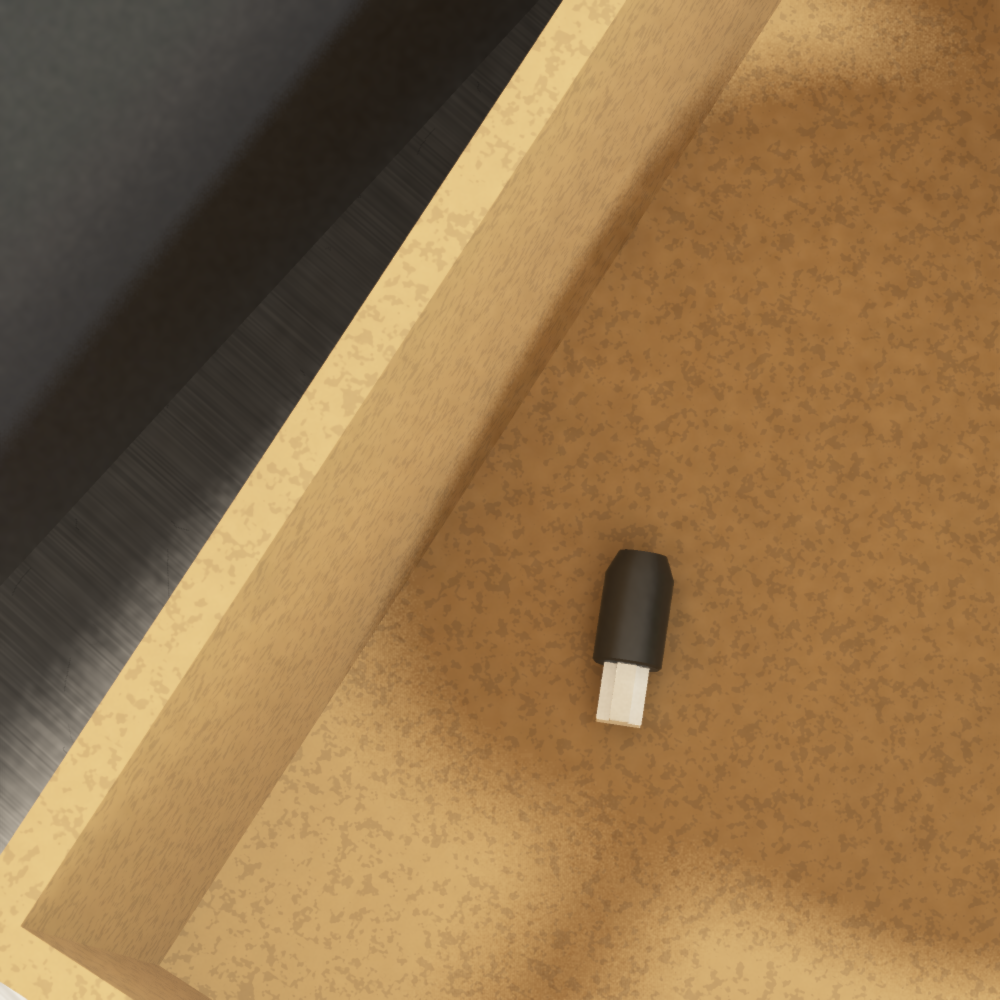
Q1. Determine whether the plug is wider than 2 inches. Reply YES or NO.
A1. NO

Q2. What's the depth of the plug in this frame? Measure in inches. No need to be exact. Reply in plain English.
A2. Depth: 31 inches.

